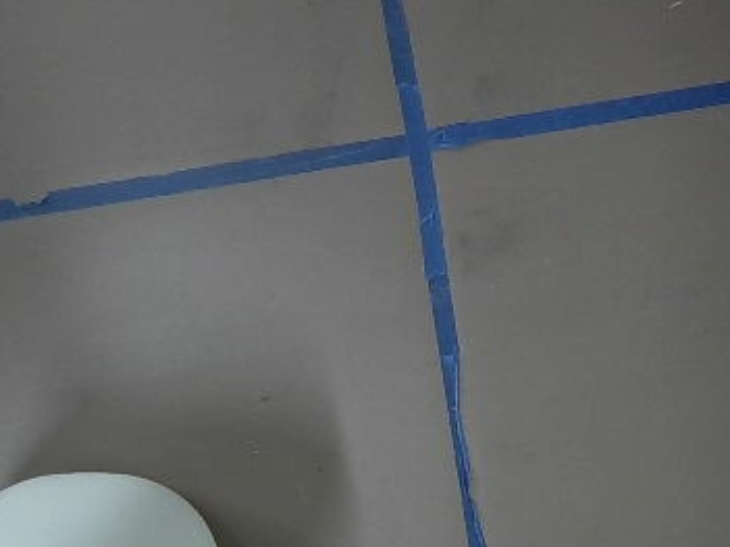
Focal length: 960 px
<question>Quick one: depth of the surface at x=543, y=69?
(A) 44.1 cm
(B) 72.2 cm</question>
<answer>A</answer>
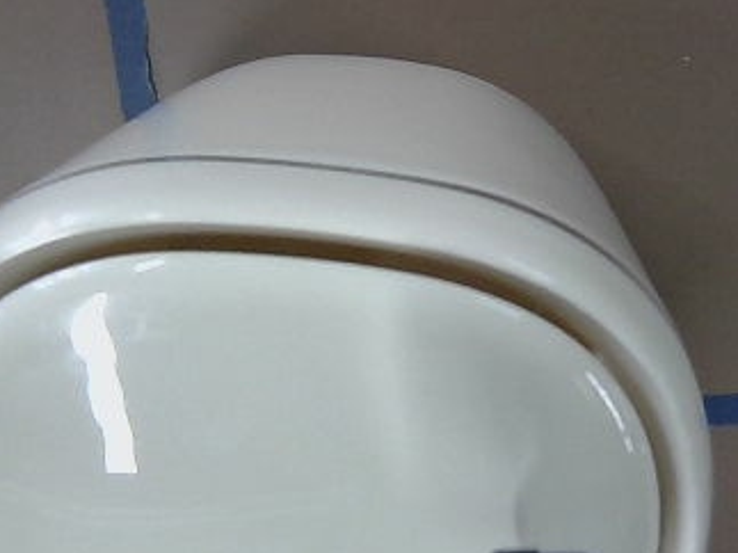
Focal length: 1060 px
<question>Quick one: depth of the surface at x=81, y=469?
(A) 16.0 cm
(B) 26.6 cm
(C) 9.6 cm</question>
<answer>A</answer>
